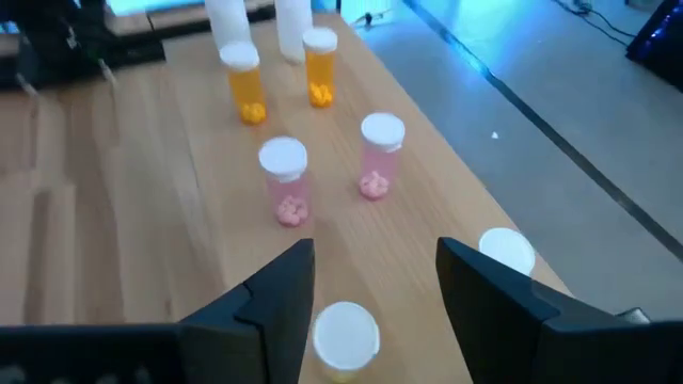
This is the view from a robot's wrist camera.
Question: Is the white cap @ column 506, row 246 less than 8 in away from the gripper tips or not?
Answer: Yep.

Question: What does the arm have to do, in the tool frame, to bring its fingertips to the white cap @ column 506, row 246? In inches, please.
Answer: Right by 2.5 in, down by 1.0 in, forward by 1.9 in.

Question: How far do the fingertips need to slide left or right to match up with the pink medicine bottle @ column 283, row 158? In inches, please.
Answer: Left by 1.8 in.

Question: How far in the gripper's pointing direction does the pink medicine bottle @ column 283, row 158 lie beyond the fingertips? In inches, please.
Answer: About 3.5 in.

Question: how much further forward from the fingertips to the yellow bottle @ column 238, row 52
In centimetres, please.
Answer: About 17.0 cm.

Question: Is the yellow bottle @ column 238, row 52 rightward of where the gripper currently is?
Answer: Nope.

